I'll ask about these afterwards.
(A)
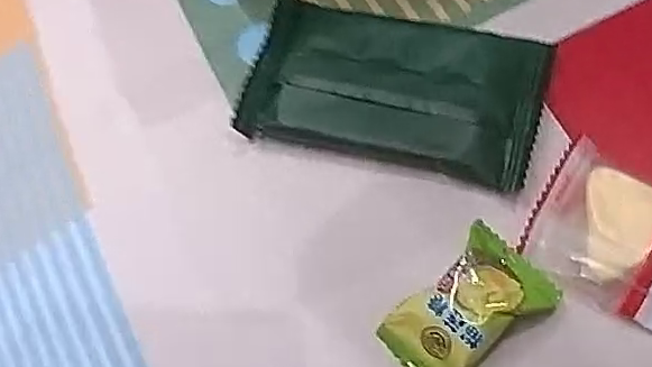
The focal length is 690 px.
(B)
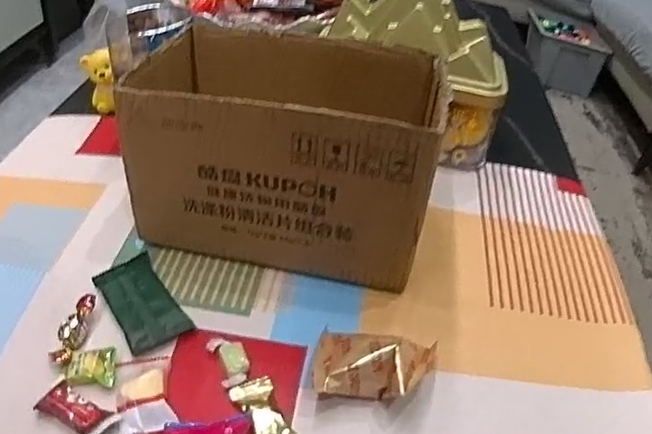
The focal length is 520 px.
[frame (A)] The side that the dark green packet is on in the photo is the right.
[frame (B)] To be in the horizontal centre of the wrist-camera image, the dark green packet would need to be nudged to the right.
